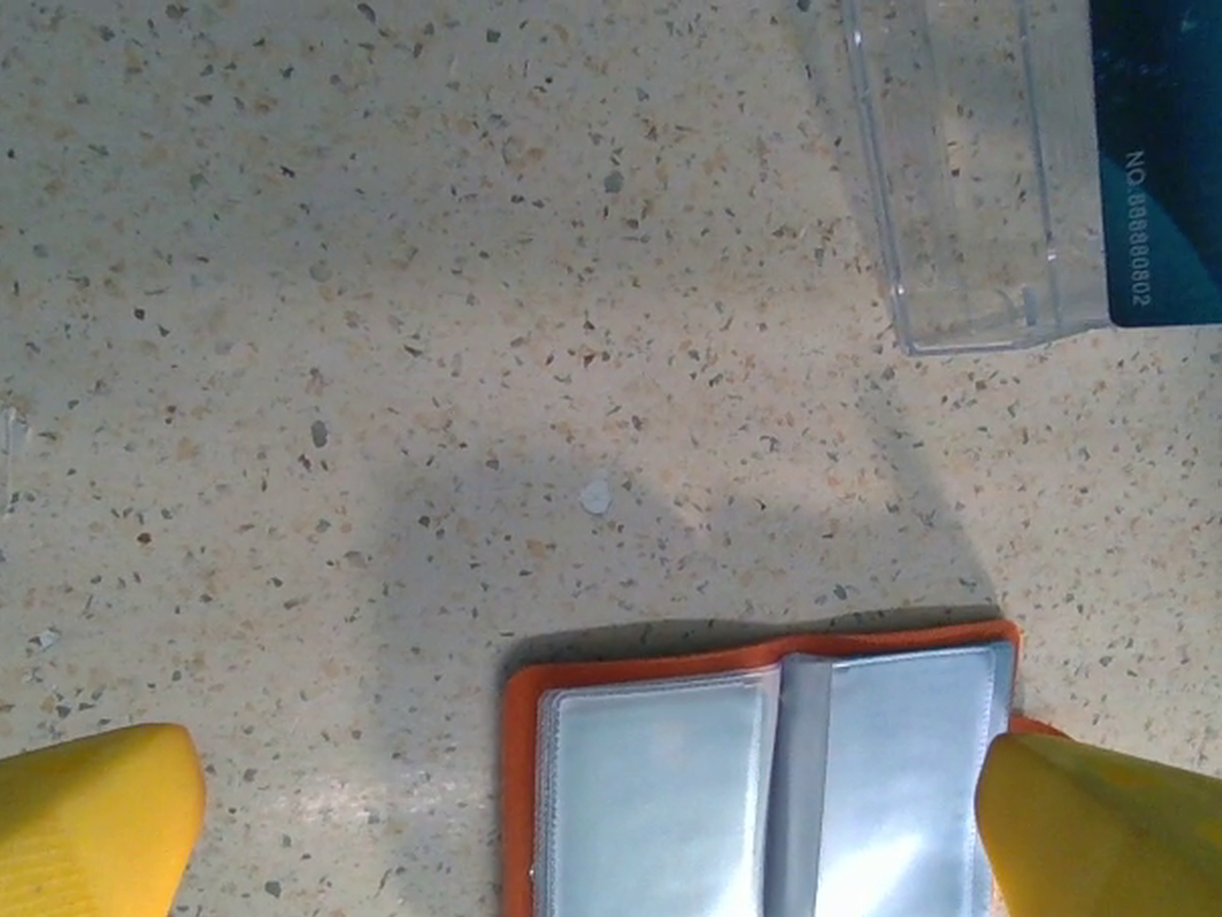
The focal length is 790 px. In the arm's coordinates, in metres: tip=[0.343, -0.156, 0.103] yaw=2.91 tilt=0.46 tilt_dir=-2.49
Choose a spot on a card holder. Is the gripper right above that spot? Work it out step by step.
Card holder: at (653, 772)
Where the gripper would land: (469, 584)
Gap right in the image ≈ 0.041 m
Gap up in the image ≈ -0.046 m
Image right, in the arm's axes = (cos(yaw), sin(yaw)) = (cos(2.91), sin(2.91)) = (-0.973, 0.230)
Image up, in the arm's axes = (-sin(yaw), cos(yaw)) = (-0.230, -0.973)
Move = gap right * image right + gap up * image up = 0.041 * (-0.973, 0.230) + (-0.046) * (-0.230, -0.973) = (-0.029, 0.054) m
Target = tip + move = (0.343, -0.156) + (-0.029, 0.054) = (0.314, -0.102) m
Length of the move = sqrt((-0.029)^2 + 0.054^2) = 0.061 m
Lined up (within 0.02 m)? 0.061 >= 0.02, so no
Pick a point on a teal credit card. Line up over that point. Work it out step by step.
Teal credit card: at (1156, 51)
Where the gripper would land: (469, 584)
Gap right in the image ≈ 0.125 m
Gap up in the image ≈ 0.109 m
Image right, in the arm's axes = (cos(yaw), sin(yaw)) = (cos(2.91), sin(2.91)) = (-0.973, 0.230)
Image up, in the arm's axes = (-sin(yaw), cos(yaw)) = (-0.230, -0.973)
Move = gap right * image right + gap up * image up = 0.125 * (-0.973, 0.230) + 0.109 * (-0.230, -0.973) = (-0.147, -0.077) m
Target = tip + move = (0.343, -0.156) + (-0.147, -0.077) = (0.196, -0.233) m
Length of the move = sqrt((-0.147)^2 + (-0.077)^2) = 0.166 m
Lined up before moving (within 0.02 m)? 0.166 >= 0.02, so no
